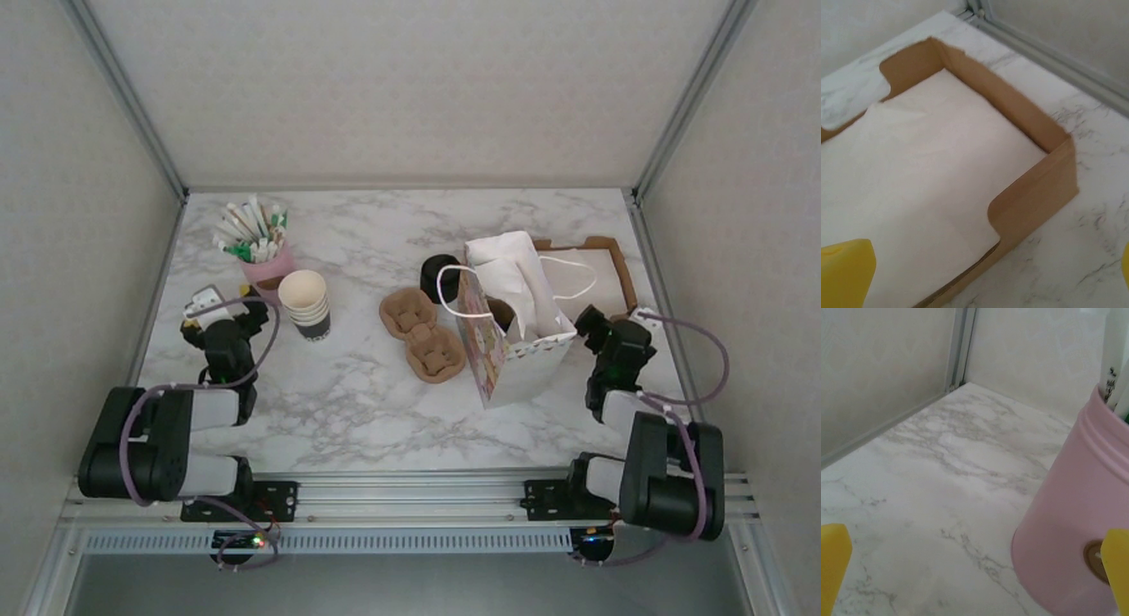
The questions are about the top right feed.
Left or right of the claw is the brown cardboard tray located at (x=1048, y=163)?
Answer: right
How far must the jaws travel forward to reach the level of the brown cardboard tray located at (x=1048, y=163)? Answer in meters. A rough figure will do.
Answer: 0.05 meters
